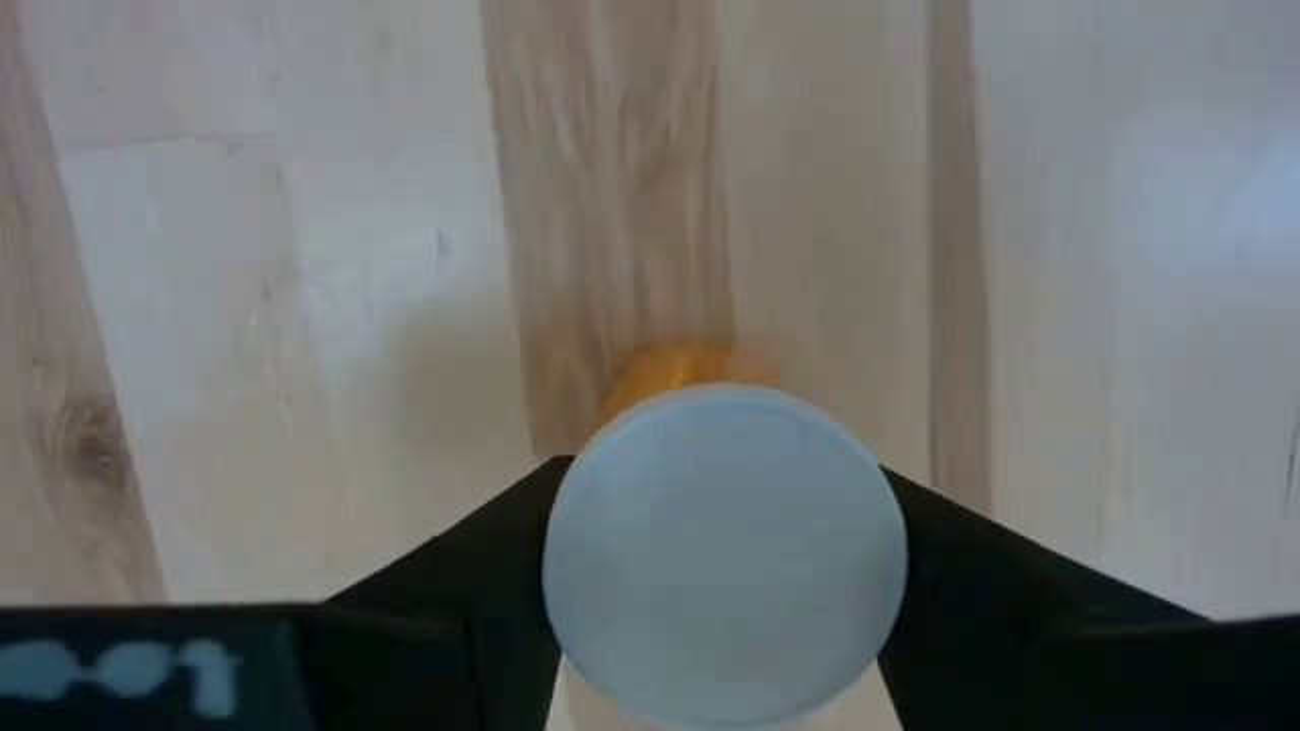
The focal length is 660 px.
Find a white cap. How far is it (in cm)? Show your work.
Position in the image: (724, 559)
Edges: (545, 556), (904, 556)
Apparent span = 904 - 545 = 359 px
True span: about 4.4 cm
Distance = focal length * true span / apparent span = 660 * 4.4 / 359 = 8.1 cm
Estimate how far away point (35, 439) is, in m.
0.14
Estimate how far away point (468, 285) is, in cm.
14.0
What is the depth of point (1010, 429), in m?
0.15
